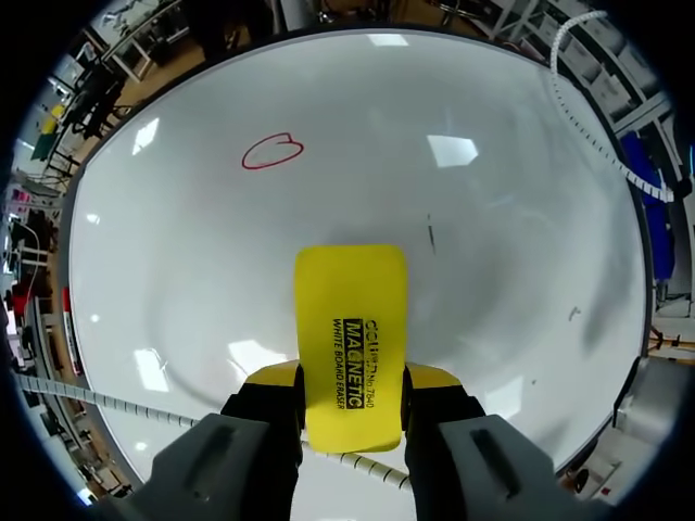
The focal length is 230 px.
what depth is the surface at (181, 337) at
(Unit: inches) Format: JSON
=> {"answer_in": 4.8}
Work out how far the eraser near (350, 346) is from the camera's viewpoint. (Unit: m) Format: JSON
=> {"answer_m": 0.088}
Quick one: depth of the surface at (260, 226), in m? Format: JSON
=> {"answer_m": 0.129}
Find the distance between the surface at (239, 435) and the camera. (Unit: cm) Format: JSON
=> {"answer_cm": 4.4}
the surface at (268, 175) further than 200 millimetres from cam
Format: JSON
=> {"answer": false}
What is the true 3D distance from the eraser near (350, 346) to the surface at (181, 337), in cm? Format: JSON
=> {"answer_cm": 12.6}
